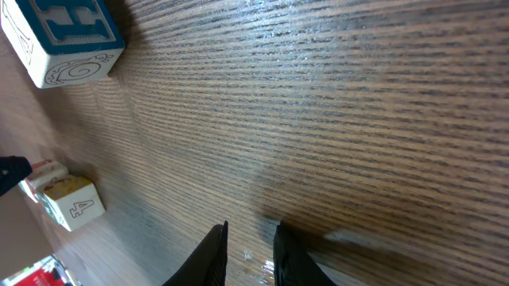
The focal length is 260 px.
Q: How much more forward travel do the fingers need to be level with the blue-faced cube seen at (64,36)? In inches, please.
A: About 1.1 inches along the axis.
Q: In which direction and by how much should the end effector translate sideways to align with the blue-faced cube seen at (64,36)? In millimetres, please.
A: Looks like 68 millimetres to the left.
